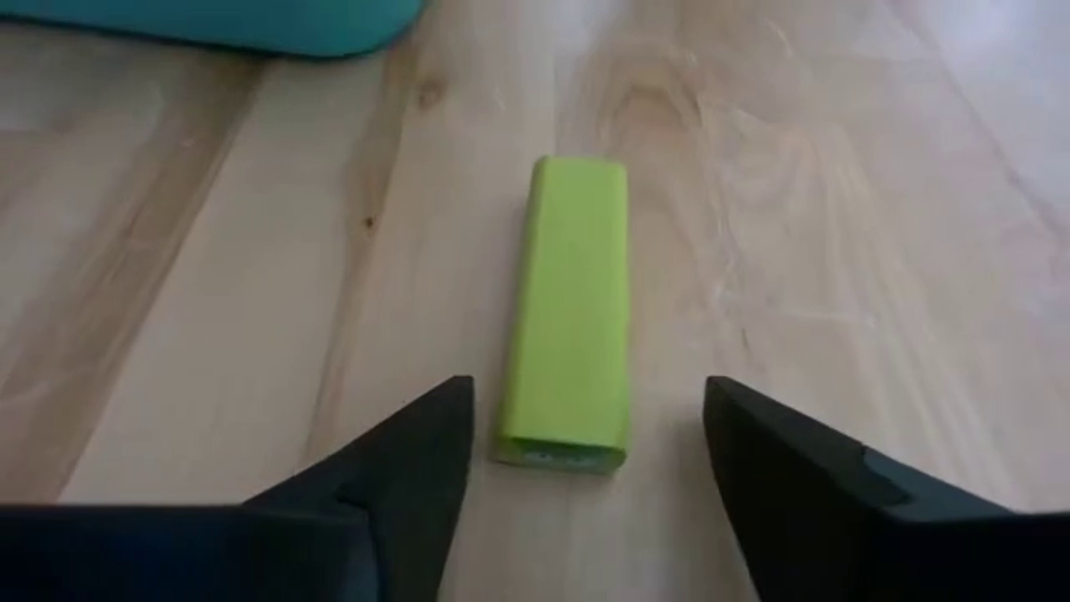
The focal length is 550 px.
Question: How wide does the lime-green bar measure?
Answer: The estimated width of the lime-green bar is 23 mm.

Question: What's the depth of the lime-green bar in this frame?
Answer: The distance between the lens and the lime-green bar is 112 mm.

